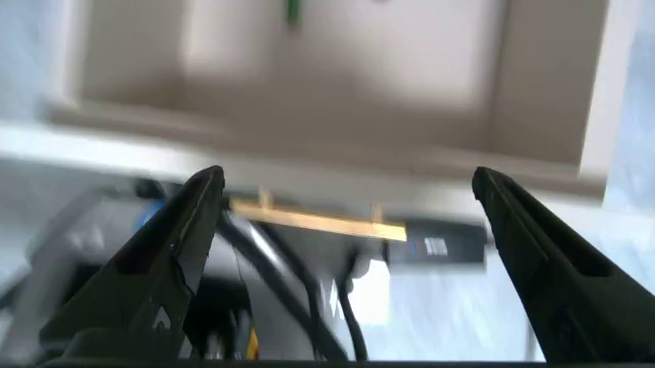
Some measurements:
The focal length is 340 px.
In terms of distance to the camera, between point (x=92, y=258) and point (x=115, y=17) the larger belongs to point (x=92, y=258).
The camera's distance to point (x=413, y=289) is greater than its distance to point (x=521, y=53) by 45 cm.
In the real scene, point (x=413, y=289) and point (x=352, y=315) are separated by 15 cm, point to point.
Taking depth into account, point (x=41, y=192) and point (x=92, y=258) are 39 cm apart.
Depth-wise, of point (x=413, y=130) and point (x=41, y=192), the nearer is point (x=413, y=130).
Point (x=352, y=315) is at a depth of 75 cm.
